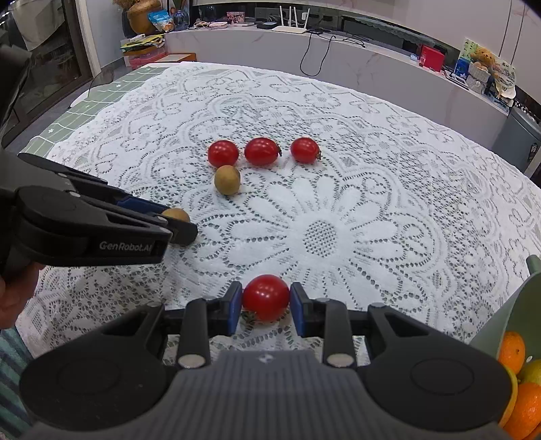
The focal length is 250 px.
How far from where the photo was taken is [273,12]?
4.069 ft

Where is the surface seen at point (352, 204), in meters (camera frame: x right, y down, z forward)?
(0.082, -0.022, 0.233)

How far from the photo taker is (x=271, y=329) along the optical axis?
0.543 feet

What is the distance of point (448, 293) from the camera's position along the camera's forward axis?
17.6 centimetres

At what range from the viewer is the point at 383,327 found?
7.0 cm

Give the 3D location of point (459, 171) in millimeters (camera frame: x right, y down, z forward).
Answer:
(272, -80, 275)

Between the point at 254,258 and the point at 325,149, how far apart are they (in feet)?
0.54

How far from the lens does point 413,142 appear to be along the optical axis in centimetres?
30.7

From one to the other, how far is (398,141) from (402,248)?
0.18m

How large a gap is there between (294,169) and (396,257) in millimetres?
136

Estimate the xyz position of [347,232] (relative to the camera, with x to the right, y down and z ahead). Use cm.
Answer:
(7.1, 0.4, 21.4)

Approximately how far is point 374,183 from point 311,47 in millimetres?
1356

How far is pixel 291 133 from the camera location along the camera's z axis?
302 millimetres

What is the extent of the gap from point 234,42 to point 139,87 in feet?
4.22

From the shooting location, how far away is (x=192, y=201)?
23.3 cm

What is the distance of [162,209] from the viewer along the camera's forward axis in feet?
0.67

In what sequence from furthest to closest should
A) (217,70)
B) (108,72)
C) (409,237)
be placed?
(108,72), (217,70), (409,237)

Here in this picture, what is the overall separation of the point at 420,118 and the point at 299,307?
0.42 meters

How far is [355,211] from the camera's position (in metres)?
0.23

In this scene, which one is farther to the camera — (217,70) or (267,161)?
(217,70)

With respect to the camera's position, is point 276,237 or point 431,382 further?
point 276,237

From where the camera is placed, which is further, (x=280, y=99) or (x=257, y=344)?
(x=280, y=99)

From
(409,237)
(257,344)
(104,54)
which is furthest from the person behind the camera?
(104,54)
